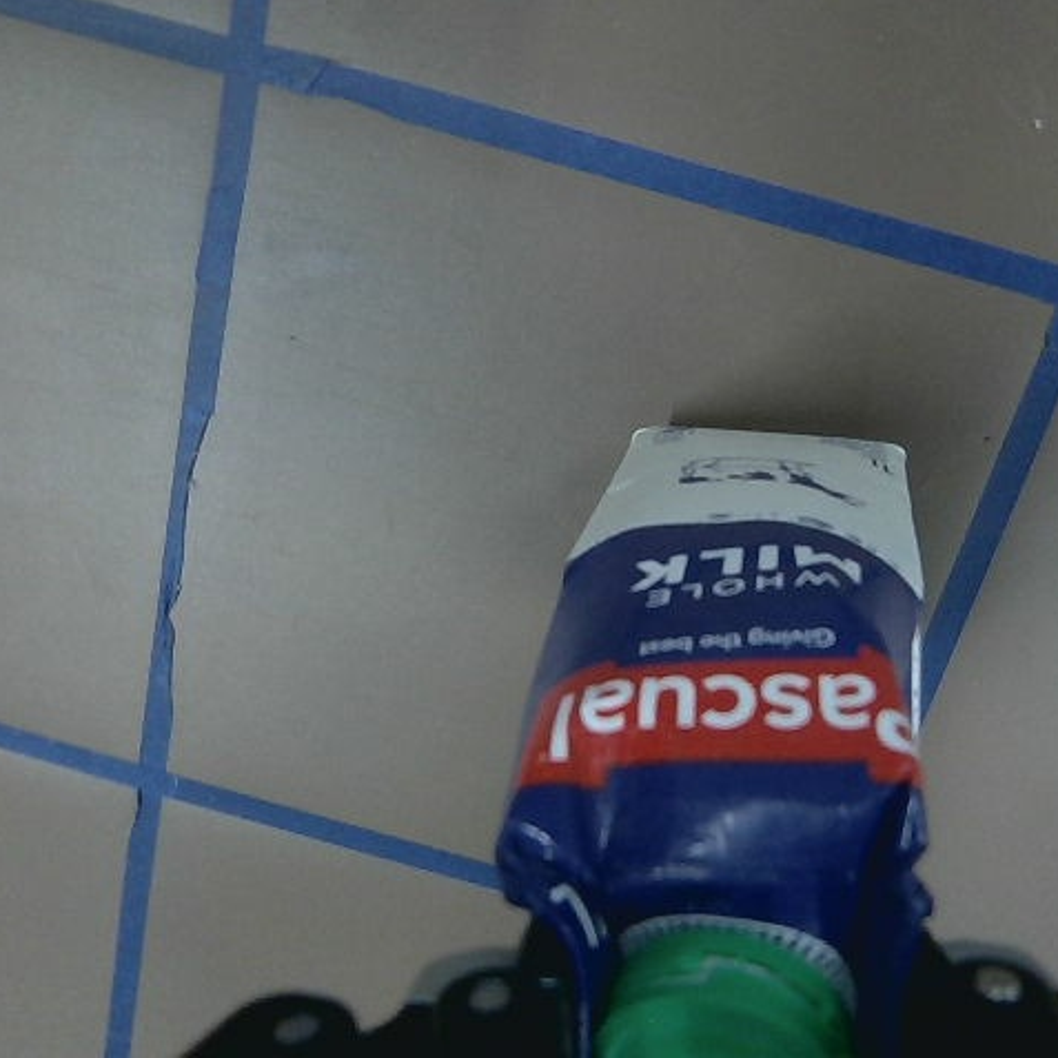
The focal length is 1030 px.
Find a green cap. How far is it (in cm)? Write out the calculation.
Location: (708, 985)
Edge pixels: (613, 987), (848, 987)
Size in the image = 848 - 613 = 235 px
True size ≈ 2.8 cm
Depth = focal length · true size / size in the image = 1030 · 2.8 / 235 = 12.3 cm
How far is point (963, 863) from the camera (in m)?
0.343
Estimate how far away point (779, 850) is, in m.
0.124
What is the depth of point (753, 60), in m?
0.269
